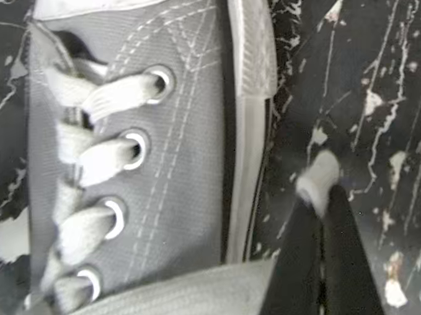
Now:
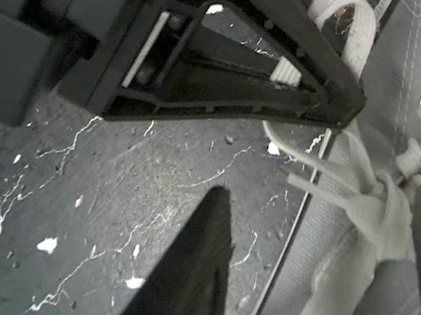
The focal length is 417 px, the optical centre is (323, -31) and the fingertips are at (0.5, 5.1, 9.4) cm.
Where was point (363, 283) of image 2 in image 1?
out of view
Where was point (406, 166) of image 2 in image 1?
[47, 283]
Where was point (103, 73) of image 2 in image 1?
out of view
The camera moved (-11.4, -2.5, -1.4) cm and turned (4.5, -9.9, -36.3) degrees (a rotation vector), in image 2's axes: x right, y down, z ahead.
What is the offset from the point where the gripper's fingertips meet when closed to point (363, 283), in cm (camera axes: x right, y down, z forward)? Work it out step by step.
Match in image 1: out of view, so can't triangulate
Estimated depth ~ 12.0 cm
Right of the camera ~ 1.1 cm
Down from the camera ~ 8.5 cm
From the fingertips = (right, down, depth) - fingertips = (1.1, 8.5, 12.0) - (0.5, 5.1, 9.4) = (0.6, 3.4, 2.6) cm
Would the fingertips close on that exact spot? no
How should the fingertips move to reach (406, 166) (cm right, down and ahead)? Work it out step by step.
Match in image 1: (47, 283)
Lens distortion: small
Without the rotation = (47, 283) rotated by (-4.5, 9.9, 36.3) degrees = (3, 101)
Disparity in x = 3 - 406 = -403 px
Pixels from centre = 3 - 323 = -320 px
Depth = (focal length * move right - pixels from centre * move ahead) / disparity = (417 * (-11.4) - (-320) * (-1.4)) / (-403) = (-4753.8 - 448) / (-403) = -5201.8 / (-403) = 12.9 cm
Right of the camera ~ 2.6 cm
Down from the camera ~ 5.7 cm
From the fingertips = (right, down, depth) - fingertips = (2.6, 5.7, 12.9) - (0.5, 5.1, 9.4) = (2.1, 0.6, 3.5) cm
Would the fingertips close on that exact spot? no
